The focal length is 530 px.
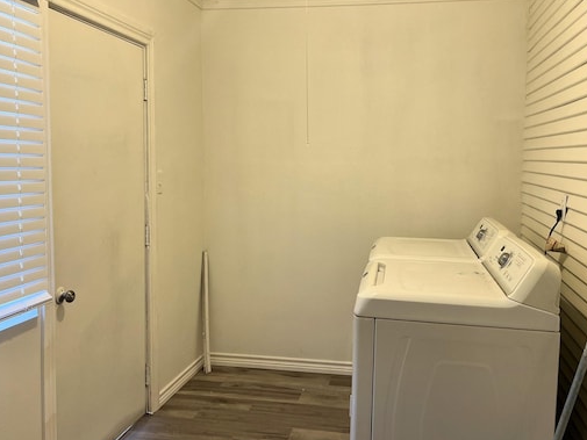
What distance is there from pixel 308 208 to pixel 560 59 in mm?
1766

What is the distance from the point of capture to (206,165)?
3692 millimetres

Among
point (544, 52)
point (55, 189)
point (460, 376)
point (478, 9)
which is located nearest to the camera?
point (460, 376)

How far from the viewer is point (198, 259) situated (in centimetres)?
365

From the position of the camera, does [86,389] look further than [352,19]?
No

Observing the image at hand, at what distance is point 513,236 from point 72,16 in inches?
82.3

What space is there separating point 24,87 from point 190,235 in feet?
5.55

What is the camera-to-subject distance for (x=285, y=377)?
11.8ft

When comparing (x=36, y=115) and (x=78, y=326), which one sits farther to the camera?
(x=78, y=326)

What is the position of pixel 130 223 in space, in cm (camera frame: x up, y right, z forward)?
(-2, -85, 278)

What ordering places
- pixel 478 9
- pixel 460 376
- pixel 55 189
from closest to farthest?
pixel 460 376
pixel 55 189
pixel 478 9

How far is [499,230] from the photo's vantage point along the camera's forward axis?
95.8 inches

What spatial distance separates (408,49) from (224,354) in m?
2.44

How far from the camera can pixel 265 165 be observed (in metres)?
3.61

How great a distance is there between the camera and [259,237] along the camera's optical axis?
368 cm

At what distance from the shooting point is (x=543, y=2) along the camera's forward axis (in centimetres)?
277

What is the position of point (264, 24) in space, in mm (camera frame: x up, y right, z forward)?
(1307, -194, 3518)

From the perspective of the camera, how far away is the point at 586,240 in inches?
75.7

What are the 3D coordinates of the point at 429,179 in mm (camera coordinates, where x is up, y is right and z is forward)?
(263, 879, 3399)

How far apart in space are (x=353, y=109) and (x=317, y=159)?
40 cm

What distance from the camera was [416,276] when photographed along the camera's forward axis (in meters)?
2.06

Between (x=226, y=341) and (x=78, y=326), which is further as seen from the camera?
(x=226, y=341)

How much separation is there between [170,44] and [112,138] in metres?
0.87
